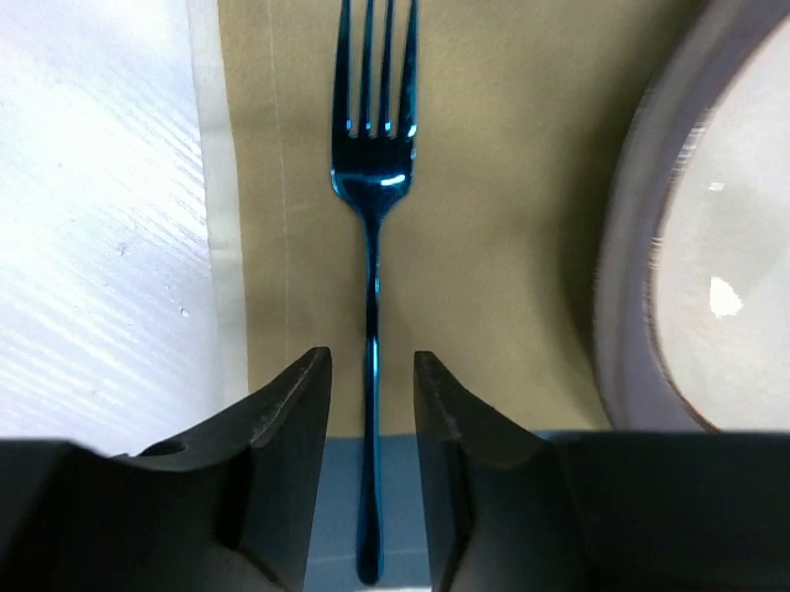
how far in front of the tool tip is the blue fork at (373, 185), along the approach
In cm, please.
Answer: 3 cm
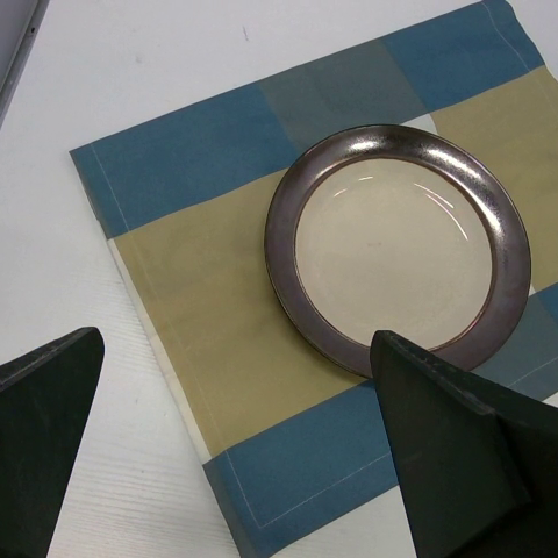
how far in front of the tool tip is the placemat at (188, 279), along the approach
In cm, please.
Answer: 16 cm
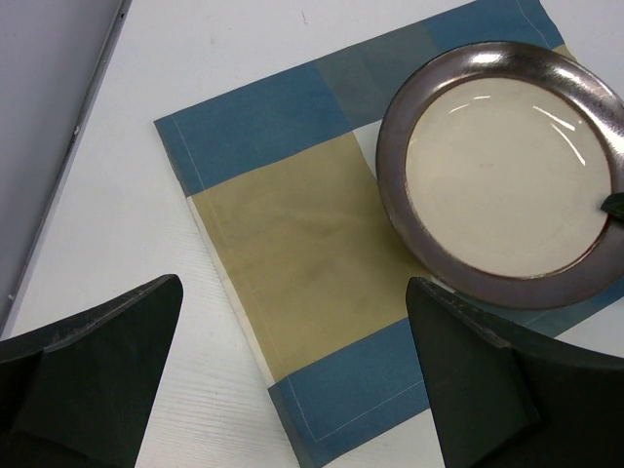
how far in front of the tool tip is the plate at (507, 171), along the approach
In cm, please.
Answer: 17 cm
